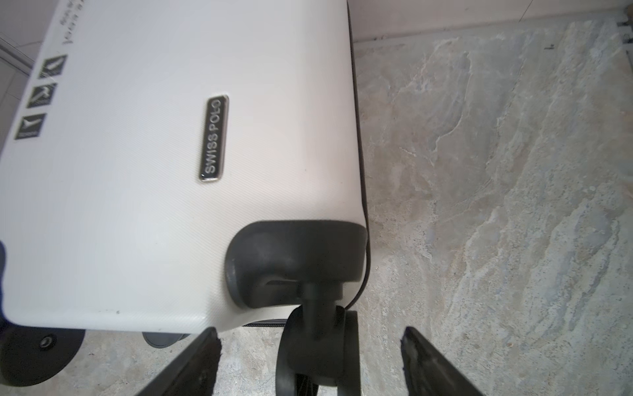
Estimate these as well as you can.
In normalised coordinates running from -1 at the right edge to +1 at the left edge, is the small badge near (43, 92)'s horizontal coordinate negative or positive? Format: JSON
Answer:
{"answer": "positive"}
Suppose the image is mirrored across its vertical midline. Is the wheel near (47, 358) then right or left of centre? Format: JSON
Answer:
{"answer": "right"}
